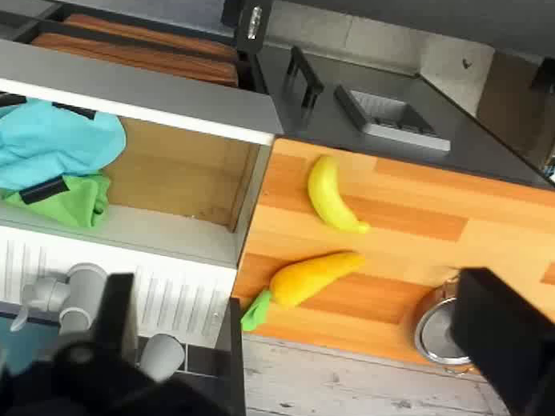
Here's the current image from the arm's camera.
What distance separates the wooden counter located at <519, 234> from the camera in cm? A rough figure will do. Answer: 69
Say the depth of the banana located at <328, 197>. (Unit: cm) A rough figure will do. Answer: 64
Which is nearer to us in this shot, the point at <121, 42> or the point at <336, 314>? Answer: point at <336, 314>
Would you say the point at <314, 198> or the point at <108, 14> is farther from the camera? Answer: point at <108, 14>
